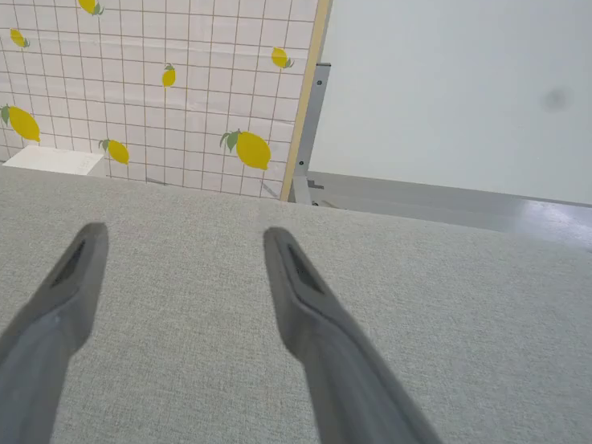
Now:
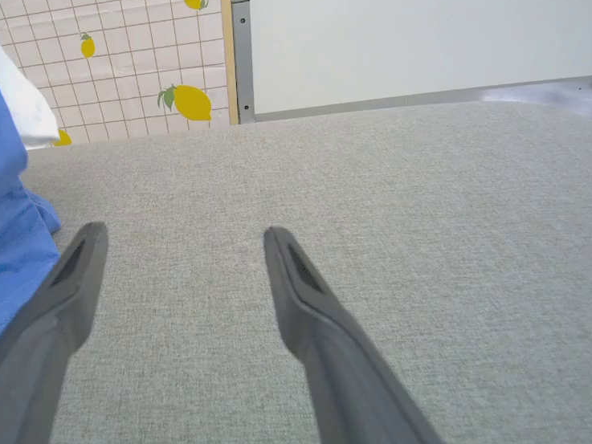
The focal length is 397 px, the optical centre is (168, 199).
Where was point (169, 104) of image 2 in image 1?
[230, 146]
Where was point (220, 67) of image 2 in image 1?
[288, 124]
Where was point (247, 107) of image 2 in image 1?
[302, 163]
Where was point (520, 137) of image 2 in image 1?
[582, 298]
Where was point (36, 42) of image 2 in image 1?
[122, 62]
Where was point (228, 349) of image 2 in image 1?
out of view
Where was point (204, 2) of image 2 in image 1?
[290, 62]
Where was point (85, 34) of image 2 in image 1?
[170, 65]
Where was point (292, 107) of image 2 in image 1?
[346, 173]
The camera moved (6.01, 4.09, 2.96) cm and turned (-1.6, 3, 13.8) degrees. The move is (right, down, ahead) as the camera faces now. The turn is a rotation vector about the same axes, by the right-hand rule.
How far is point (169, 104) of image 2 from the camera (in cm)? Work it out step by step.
Same point in image 1: (230, 146)
Lens distortion: small
Corrected for the turn = (230, 146) rotated by (1.6, -3, -13.8) degrees = (194, 124)
Parallax in x = 194 − 169 = 25 px
Pixels from centre = 194 − 168 = 26 px
Depth = (focal length × move right − pixels from centre × move ahead) / parallax = (397 × 6.01 − 26 × 2.96) / 25 = (2385.97 − 76.96) / 25 = 2309.01 / 25 = 92.4 cm
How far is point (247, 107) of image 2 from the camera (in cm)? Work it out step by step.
Same point in image 1: (302, 163)
Lens distortion: small
Corrected for the turn = (302, 163) rotated by (1.6, -3, -13.8) degrees = (266, 124)
Parallax in x = 266 − 247 = 19 px
Pixels from centre = 266 − 168 = 98 px
Depth = (focal length × move right − pixels from centre × move ahead) / parallax = (397 × 6.01 − 98 × 2.96) / 19 = (2385.97 − 290.08) / 19 = 2095.89 / 19 = 110.3 cm
